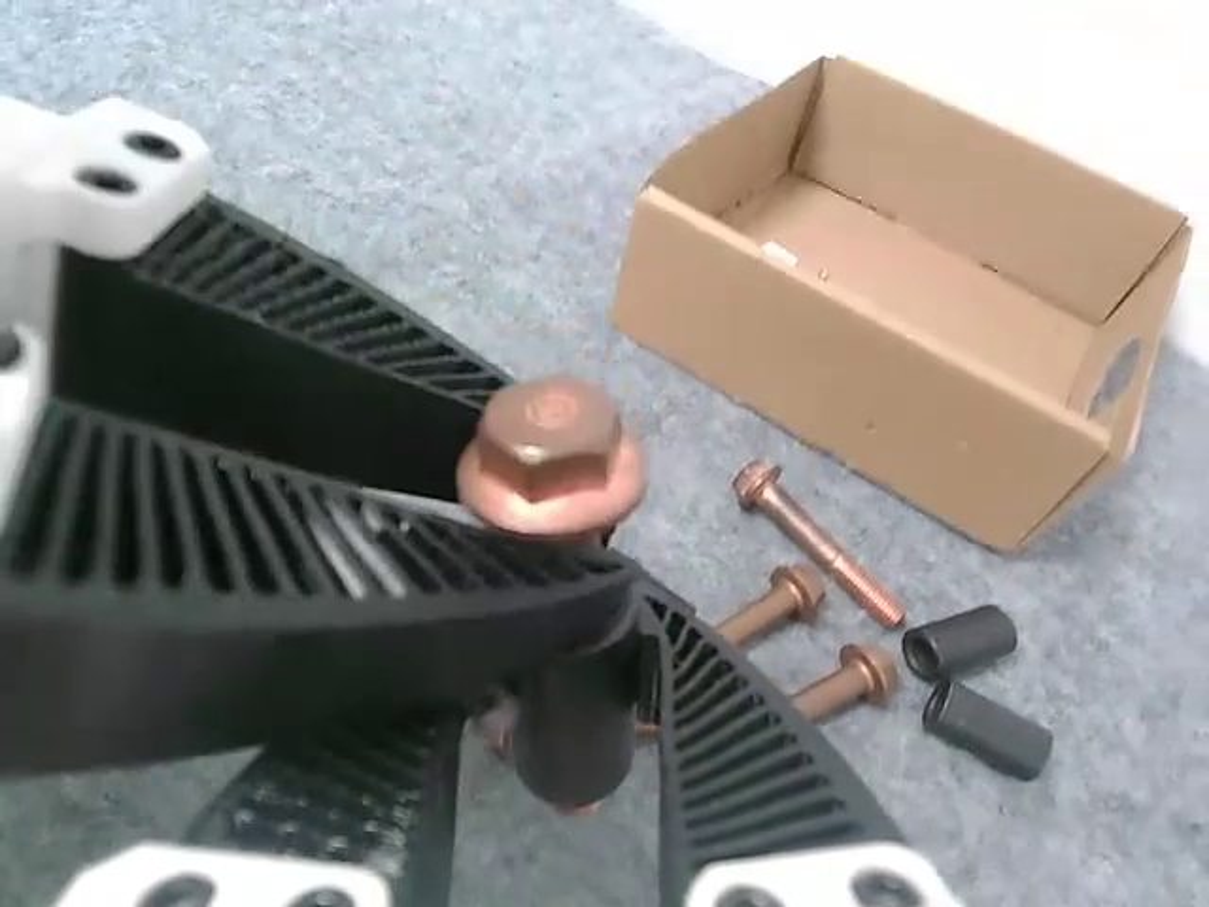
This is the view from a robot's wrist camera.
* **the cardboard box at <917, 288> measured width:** 20 cm
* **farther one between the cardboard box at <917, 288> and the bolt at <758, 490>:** The cardboard box
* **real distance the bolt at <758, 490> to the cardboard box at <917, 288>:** 18 cm
